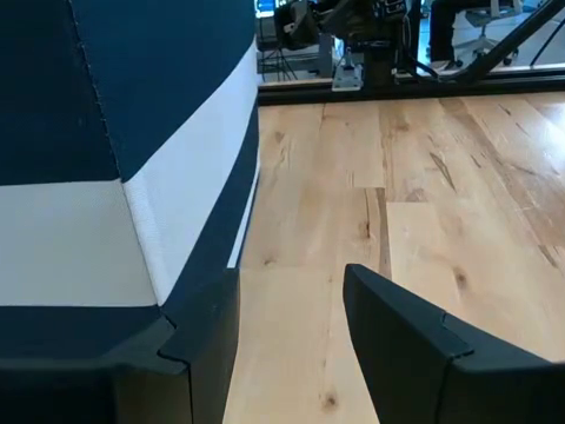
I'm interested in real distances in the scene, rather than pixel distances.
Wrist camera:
As the crow flies, the point at column 527, row 307 to the point at column 217, row 140 is 26.1 centimeters.
Ranking the point at column 53, row 200 and the point at column 527, row 307 by depth, the farther comes out as the point at column 527, row 307.
Between the point at column 19, row 295 and the point at column 427, row 262, the more distant from the lens is the point at column 427, row 262.
